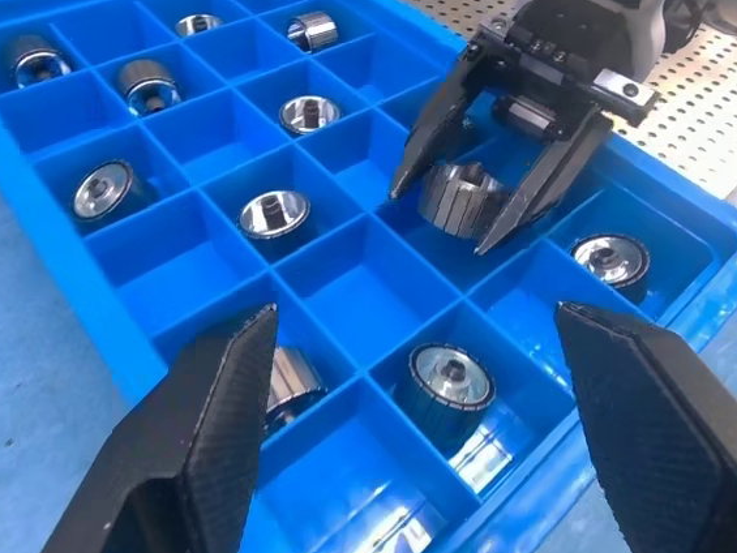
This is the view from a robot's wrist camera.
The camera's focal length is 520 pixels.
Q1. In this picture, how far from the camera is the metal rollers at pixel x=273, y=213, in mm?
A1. 243 mm

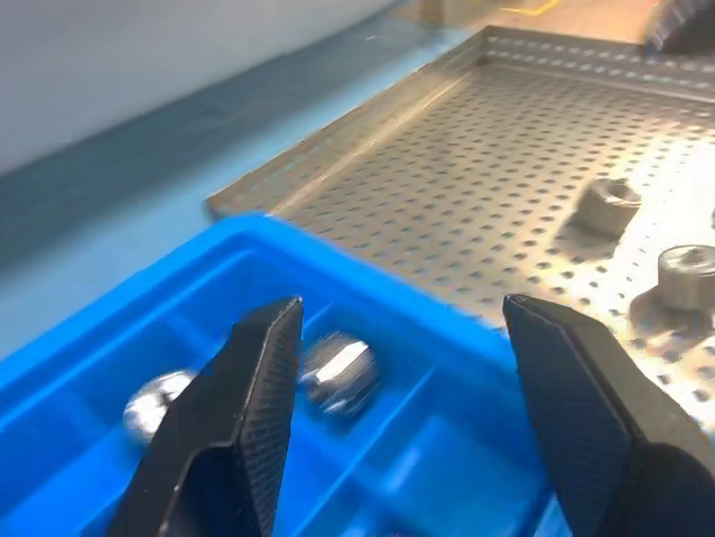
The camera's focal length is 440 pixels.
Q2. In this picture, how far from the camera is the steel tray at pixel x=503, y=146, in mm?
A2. 380 mm

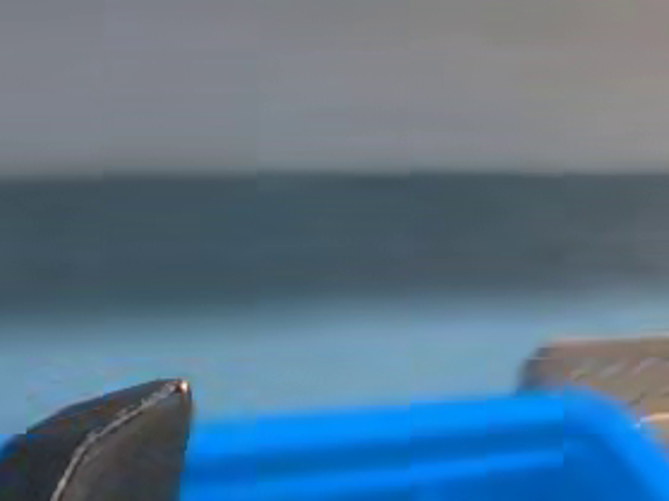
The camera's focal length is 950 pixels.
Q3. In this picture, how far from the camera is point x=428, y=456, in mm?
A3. 257 mm

